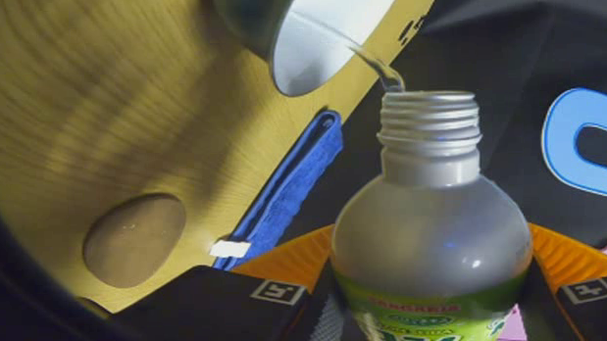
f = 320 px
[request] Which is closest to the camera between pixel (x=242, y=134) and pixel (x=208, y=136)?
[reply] pixel (x=208, y=136)
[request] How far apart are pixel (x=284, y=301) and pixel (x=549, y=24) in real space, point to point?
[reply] roughly 679 millimetres
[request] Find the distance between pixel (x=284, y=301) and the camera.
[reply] roughly 84 millimetres
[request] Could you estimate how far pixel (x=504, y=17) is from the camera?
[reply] roughly 442 millimetres
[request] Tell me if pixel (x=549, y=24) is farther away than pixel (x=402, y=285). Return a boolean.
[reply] true
